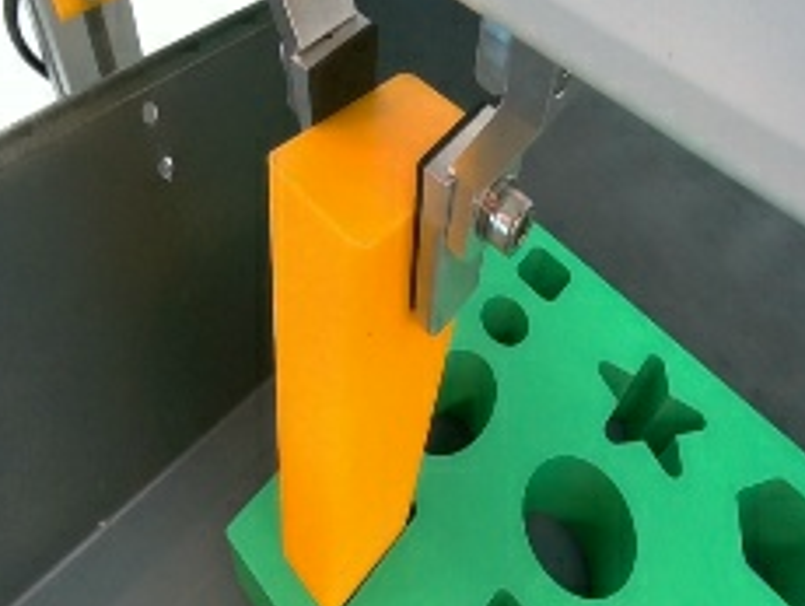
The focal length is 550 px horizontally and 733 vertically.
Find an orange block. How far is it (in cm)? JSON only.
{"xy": [358, 376], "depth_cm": 13.6}
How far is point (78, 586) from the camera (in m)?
0.272
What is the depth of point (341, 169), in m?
0.121
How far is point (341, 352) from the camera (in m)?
0.130
